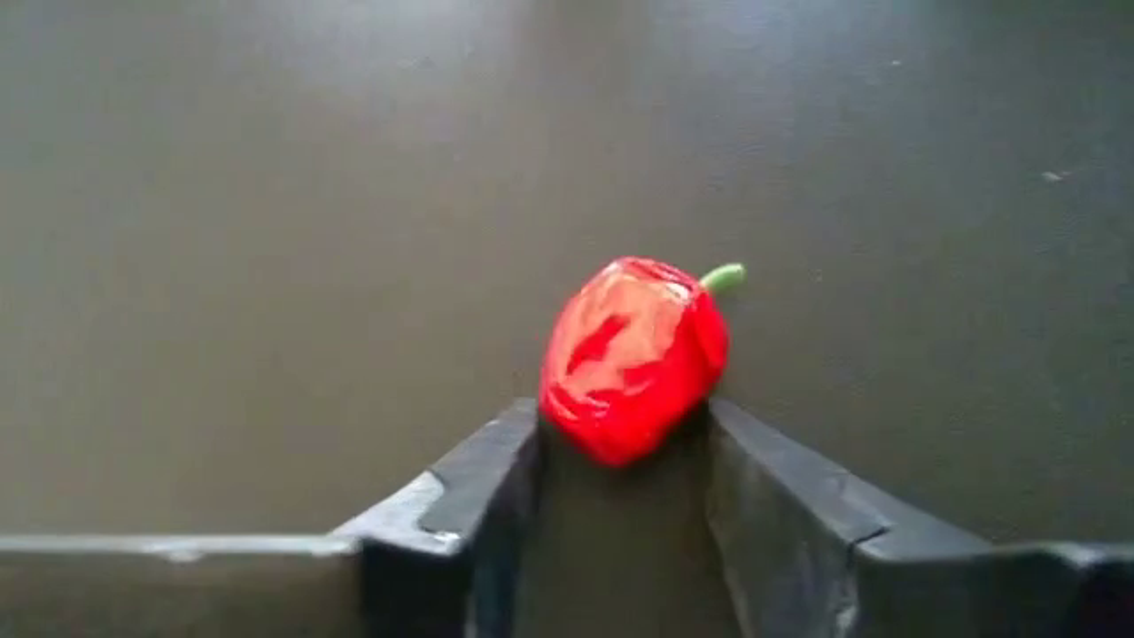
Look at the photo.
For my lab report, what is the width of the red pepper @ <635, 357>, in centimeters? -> approximately 3.0 centimeters
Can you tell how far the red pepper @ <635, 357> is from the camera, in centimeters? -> approximately 9.3 centimeters
